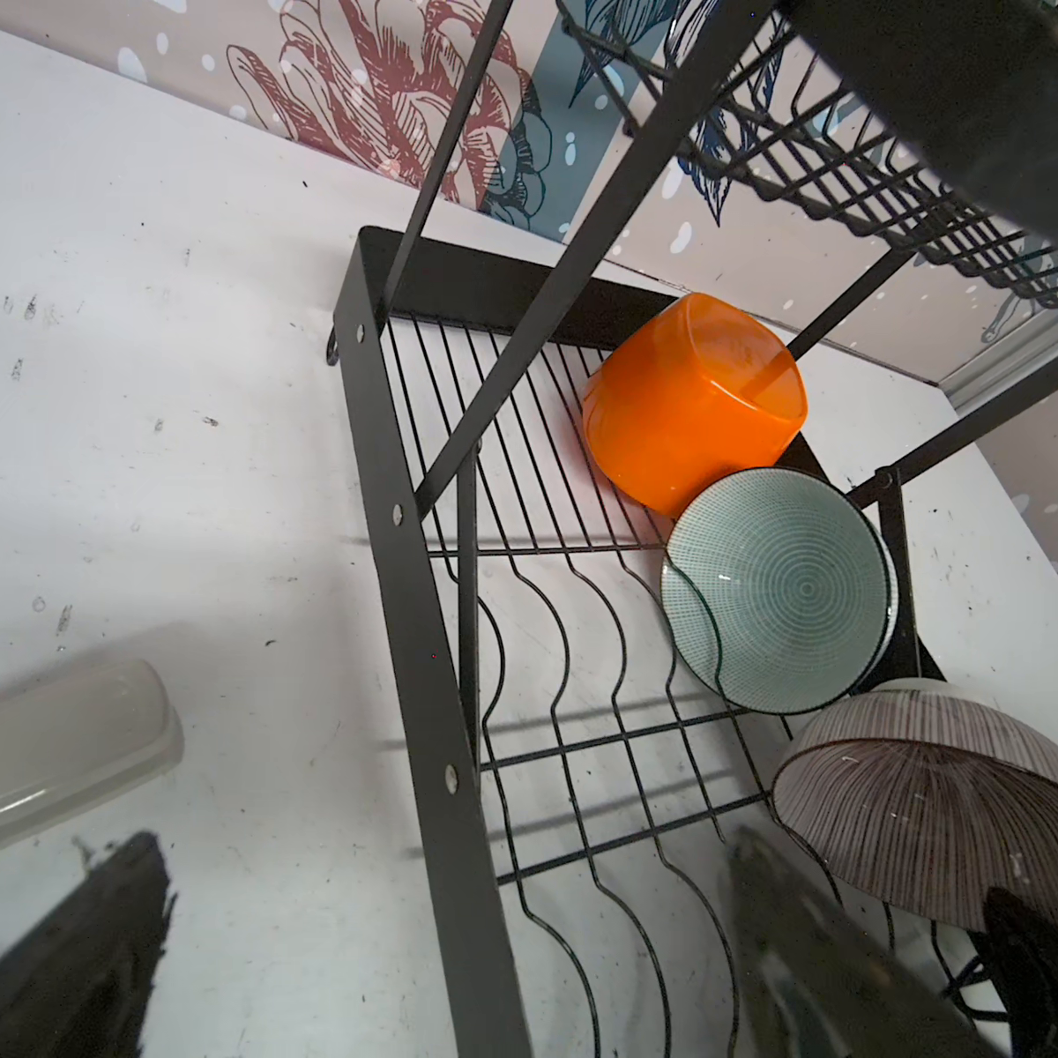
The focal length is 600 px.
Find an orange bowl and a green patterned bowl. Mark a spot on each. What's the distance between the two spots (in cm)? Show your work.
Orange bowl: pixel (693, 398), depth ≈ 31.1 cm
Green patterned bowl: pixel (775, 570), depth ≈ 30.9 cm
Difference in the image plane ≈ 9.4 cm
Depth difference = 31.1 − 30.9 = 0.2 cm
Distance = √(difference in the image plane² + depth difference²) = √(9.4² + 0.2²) = 9.4 cm
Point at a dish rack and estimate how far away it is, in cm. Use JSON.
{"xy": [587, 769], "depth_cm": 27.8}
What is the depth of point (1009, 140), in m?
0.083
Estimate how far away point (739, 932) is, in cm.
8.9
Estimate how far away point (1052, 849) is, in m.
0.232
